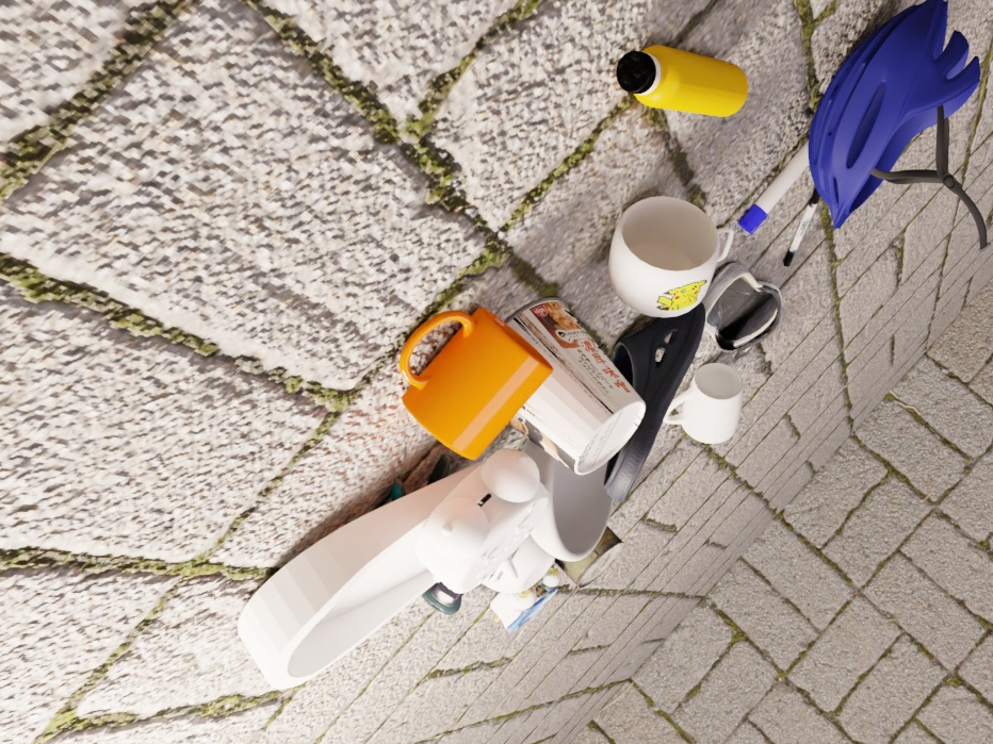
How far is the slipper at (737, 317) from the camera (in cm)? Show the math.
Opposite edges: (730, 262), (730, 359)
Real span across the view ≈ 12.4 cm
Span in pixels = 359 - 262 = 97 px
Focal length ≈ 980 px
Depth = focal length · real span / span in pixels = 980 · 12.4 / 97 = 125.3 cm
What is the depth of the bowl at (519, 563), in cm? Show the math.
Opposite edges: (495, 592), (540, 547)
Real span across the view ≈ 8.0 cm
Span in pixels = √((540 - 495)² + (592 - 547)²) = 64 px
Depth = focal length · real span / span in pixels = 980 · 8.0 / 64 = 122.5 cm
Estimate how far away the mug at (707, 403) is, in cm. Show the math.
Opposite edges: (731, 366), (691, 438)
Real span across the view ≈ 11.4 cm
Span in pixels = √((731 - 691)² + (438 - 366)²) = 82 px
Depth = focal length · real span / span in pixels = 980 · 11.4 / 82 = 136.2 cm
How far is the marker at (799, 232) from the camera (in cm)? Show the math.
Opposite edges: (816, 191), (785, 265)
Real span across the view ≈ 10.3 cm
Span in pixels = √((816 - 785)² + (265 - 191)²) = 80 px
Depth = focal length · real span / span in pixels = 980 · 10.3 / 80 = 126.2 cm
